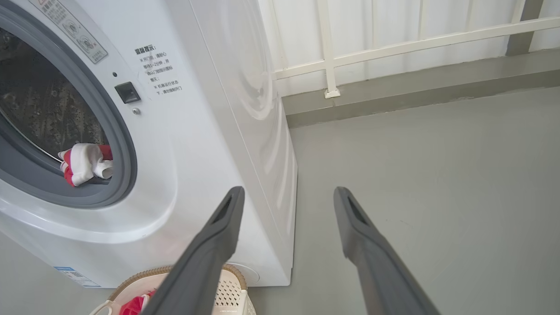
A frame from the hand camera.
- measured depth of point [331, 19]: 91.6 centimeters
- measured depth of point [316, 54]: 99.2 centimeters
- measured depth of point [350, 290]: 45.6 centimeters
